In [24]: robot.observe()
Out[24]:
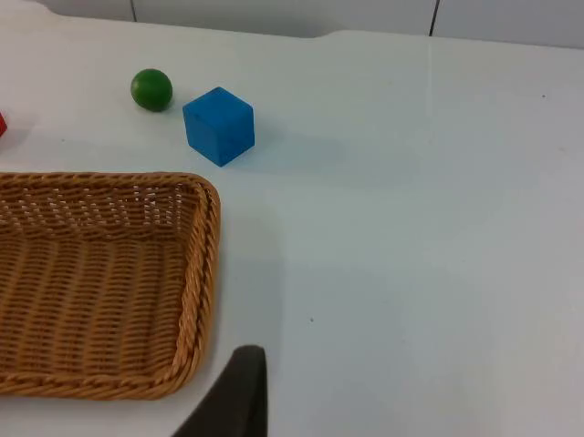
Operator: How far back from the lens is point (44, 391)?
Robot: around 0.350 m
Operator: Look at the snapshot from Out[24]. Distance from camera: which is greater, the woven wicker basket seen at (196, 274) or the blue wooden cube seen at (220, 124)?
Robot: the blue wooden cube
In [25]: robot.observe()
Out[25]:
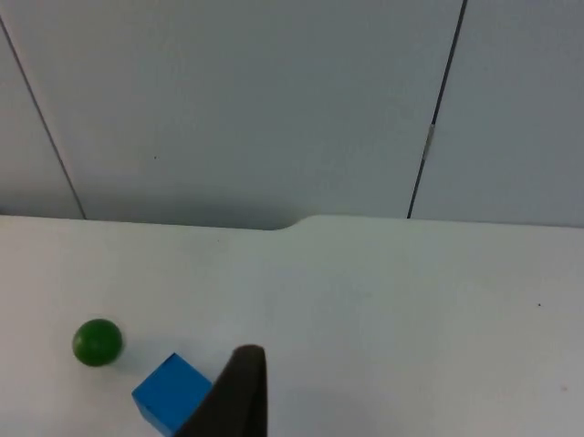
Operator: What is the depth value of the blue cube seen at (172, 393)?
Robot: around 0.470 m
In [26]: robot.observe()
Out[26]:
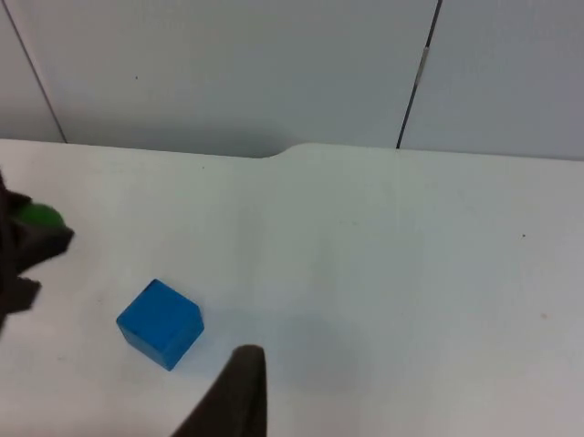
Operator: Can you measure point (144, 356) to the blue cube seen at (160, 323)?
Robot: around 0.058 m
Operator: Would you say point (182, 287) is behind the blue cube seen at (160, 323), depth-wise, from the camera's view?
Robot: yes
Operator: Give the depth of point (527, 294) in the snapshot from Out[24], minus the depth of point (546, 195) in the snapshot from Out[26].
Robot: -0.169 m
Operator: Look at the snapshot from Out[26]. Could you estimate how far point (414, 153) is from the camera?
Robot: around 0.661 m
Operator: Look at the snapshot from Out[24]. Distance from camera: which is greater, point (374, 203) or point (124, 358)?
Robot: point (374, 203)
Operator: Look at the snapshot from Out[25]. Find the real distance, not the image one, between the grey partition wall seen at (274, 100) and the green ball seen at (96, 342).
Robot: around 0.284 m
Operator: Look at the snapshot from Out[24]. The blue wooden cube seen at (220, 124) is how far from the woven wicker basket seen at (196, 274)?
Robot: around 0.184 m
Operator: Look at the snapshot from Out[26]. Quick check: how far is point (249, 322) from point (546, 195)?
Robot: around 0.364 m
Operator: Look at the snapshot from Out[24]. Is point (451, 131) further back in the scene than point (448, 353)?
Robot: yes
